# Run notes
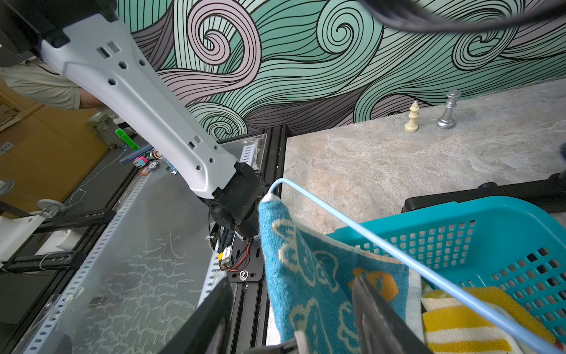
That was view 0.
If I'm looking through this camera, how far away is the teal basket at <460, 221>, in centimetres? 22.1cm
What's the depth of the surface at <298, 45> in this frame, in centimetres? 44.6cm
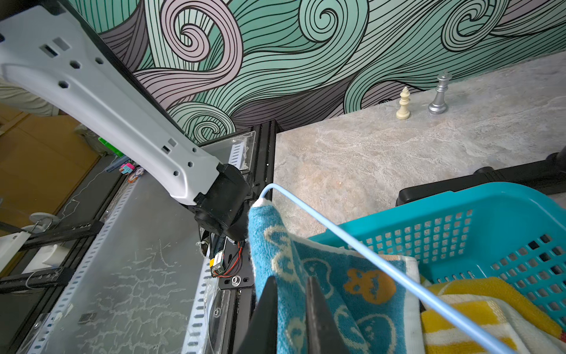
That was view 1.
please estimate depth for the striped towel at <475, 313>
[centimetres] 16.2cm
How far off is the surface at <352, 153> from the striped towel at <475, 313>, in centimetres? 29.7cm
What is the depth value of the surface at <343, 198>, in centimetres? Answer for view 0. 39.1cm
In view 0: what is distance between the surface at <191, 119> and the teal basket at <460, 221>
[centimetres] 33.3cm
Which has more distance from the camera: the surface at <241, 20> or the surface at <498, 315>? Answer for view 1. the surface at <241, 20>
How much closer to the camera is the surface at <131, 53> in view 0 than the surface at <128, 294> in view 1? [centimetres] 19.4cm
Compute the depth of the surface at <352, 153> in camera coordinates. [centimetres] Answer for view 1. 41.9cm
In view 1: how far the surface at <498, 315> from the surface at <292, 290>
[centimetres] 18.5cm
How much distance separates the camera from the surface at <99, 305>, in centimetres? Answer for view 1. 39.9cm
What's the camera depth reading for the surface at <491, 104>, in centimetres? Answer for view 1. 38.1cm
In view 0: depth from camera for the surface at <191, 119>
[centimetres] 24.7cm
